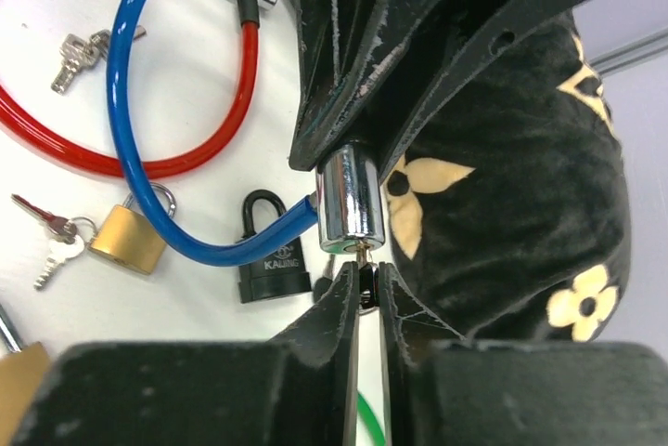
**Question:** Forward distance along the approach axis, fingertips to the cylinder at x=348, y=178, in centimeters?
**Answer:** Approx. 2.2 centimeters.

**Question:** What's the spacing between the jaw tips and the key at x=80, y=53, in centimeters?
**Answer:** Estimated at 24.6 centimeters.

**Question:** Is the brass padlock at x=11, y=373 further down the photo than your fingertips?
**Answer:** Yes.

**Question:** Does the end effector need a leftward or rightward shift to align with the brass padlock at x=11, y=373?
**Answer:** The answer is left.

